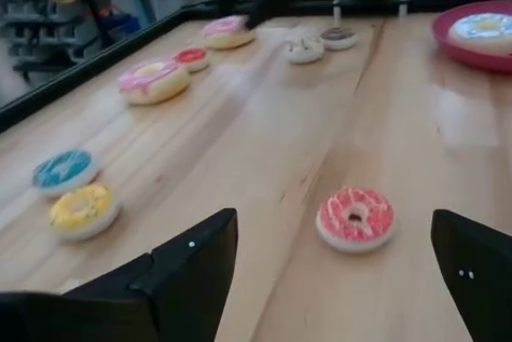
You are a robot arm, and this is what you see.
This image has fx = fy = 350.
Would you say the small red-iced donut near (356, 217) is left or right of the gripper?
Answer:
right
How far is the small red-iced donut near (356, 217) from me, looking through this camera?
Answer:
22.3 cm
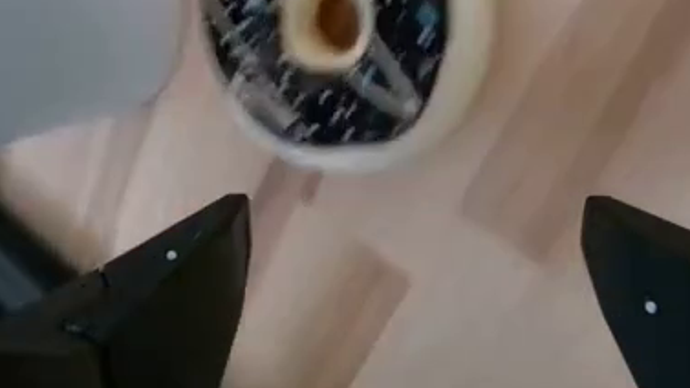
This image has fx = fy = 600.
Would you say the chocolate-iced donut near (343, 21) is left or right of the gripper?
Answer:
left
How far is the chocolate-iced donut near (343, 21) from me, looking through this camera?
Answer:
14.2 cm
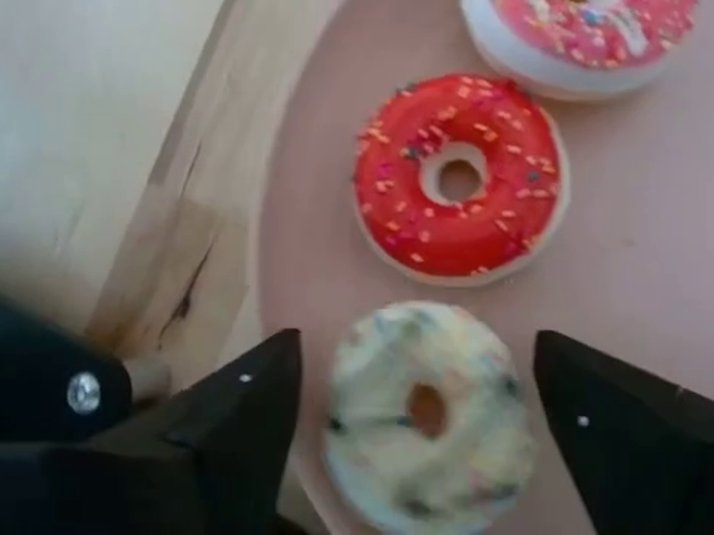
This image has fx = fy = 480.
Would you say the pink-iced donut near (585, 36) is left or right of the gripper?
Answer:
right
How far is the red donut near (461, 176) from me, looking through this camera?
Answer:
10.8 cm
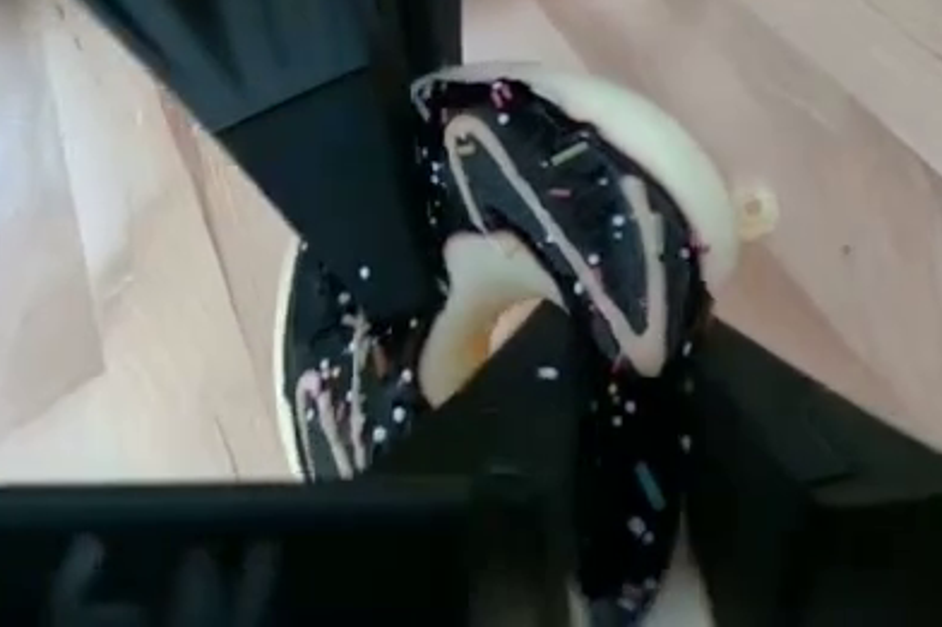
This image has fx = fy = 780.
How far is the dark icing near (630, 481) from me, looking through this camera?
Answer:
8.7 cm
